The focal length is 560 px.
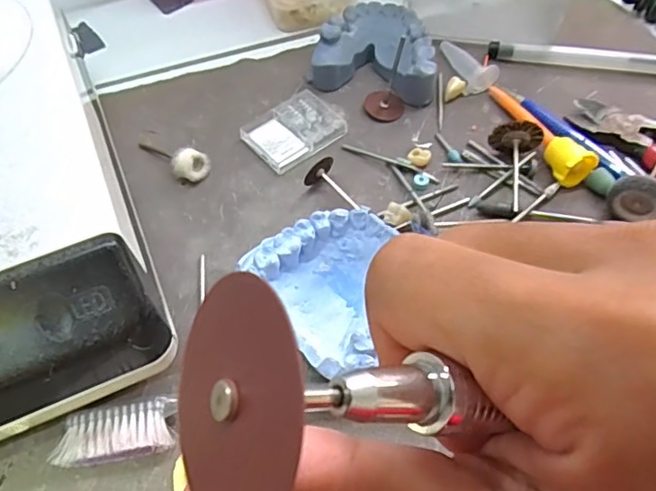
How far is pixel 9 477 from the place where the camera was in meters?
0.199

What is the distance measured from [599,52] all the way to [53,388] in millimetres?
306

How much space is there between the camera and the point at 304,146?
0.914 ft

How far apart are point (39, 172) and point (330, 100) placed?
0.159m

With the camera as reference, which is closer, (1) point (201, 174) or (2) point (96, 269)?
(2) point (96, 269)

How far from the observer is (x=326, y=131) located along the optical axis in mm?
284

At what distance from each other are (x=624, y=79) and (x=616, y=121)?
0.043 metres

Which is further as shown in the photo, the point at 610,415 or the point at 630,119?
the point at 630,119

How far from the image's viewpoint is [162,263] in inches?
9.61

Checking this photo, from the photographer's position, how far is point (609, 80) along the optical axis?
303 millimetres

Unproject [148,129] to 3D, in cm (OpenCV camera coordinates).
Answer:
(-9.5, -6.1, 29.4)

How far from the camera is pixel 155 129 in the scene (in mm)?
294

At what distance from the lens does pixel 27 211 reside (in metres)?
0.180

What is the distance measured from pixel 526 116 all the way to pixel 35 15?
23.0cm

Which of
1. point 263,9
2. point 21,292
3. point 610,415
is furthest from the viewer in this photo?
point 263,9

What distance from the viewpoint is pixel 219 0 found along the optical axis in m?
0.360

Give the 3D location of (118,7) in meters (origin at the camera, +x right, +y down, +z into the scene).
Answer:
(-0.135, -0.153, 0.359)

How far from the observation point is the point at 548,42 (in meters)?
0.312

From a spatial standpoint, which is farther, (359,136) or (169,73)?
(169,73)

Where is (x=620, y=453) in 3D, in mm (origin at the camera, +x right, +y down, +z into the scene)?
(37, 27, 73)

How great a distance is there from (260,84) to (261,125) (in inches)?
1.51

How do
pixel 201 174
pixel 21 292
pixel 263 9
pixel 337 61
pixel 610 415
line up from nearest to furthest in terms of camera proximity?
pixel 610 415 → pixel 21 292 → pixel 201 174 → pixel 337 61 → pixel 263 9

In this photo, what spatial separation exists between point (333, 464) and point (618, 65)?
0.293 m
